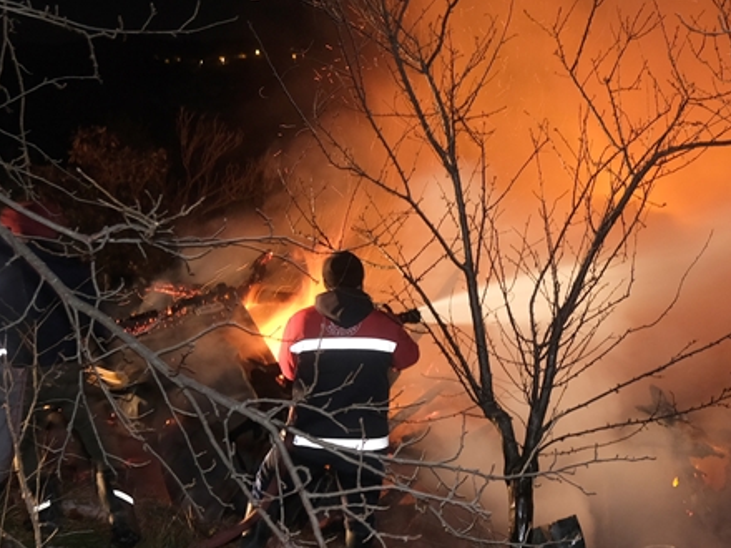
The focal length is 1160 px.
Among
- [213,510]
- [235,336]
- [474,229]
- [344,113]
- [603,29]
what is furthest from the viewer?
[603,29]

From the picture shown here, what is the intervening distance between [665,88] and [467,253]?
782cm

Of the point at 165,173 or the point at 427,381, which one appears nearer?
the point at 427,381

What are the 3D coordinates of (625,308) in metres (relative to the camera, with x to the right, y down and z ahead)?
(2.99, 0.39, 13.02)

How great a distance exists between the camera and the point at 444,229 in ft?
35.9

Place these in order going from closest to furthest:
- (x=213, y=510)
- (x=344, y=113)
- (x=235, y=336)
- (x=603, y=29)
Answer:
(x=213, y=510)
(x=235, y=336)
(x=344, y=113)
(x=603, y=29)

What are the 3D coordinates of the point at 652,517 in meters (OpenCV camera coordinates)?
(2.41, 2.04, 9.58)

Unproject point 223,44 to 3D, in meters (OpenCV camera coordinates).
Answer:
(-2.82, -4.69, 23.79)

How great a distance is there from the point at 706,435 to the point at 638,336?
9.55 feet

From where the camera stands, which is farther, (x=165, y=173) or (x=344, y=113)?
(x=165, y=173)

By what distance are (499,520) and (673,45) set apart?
213 inches

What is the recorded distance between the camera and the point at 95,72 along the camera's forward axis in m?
3.98

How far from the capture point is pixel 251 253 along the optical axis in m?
10.6

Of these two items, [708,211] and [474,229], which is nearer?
[474,229]

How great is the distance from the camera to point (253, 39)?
17.5ft

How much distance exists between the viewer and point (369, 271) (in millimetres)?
12814

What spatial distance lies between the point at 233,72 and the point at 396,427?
55.1 ft

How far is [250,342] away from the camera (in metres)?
9.31

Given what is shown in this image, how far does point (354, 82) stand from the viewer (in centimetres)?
551

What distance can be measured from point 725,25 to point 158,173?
1113 cm

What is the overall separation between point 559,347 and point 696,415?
494 centimetres

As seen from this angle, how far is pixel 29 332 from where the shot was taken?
6266 millimetres

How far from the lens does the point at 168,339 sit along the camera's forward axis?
8971mm
